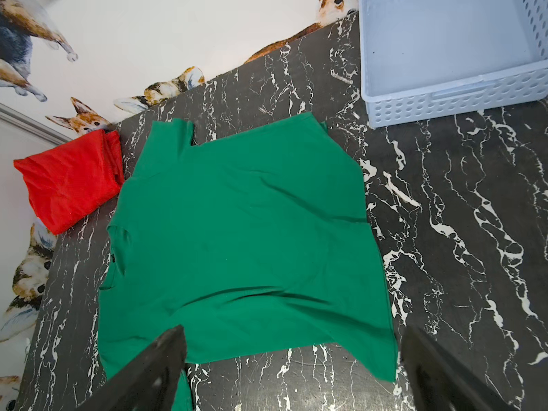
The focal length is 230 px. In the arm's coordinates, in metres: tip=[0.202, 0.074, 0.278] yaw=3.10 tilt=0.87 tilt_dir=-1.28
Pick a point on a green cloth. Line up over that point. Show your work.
Green cloth: at (247, 257)
Where the gripper would land: (361, 310)
Error right in the image ~ -0.194 m
Error up in the image ~ 0.078 m
Image right, in the arm's axes = (cos(yaw), sin(yaw)) = (cos(3.10), sin(3.10)) = (-0.999, 0.042)
Image up, in the arm's axes = (-sin(yaw), cos(yaw)) = (-0.042, -0.999)
Move = error right * image right + error up * image up = -0.194 * (-0.999, 0.042) + 0.078 * (-0.042, -0.999) = (0.191, -0.086) m
New position = tip + move = (0.202, 0.074) + (0.191, -0.086) = (0.393, -0.012) m
Distance to move = sqrt(0.191**2 + (-0.086)**2) = 0.209 m
Already lined up (within 0.02 m)? 0.209 >= 0.02, so no
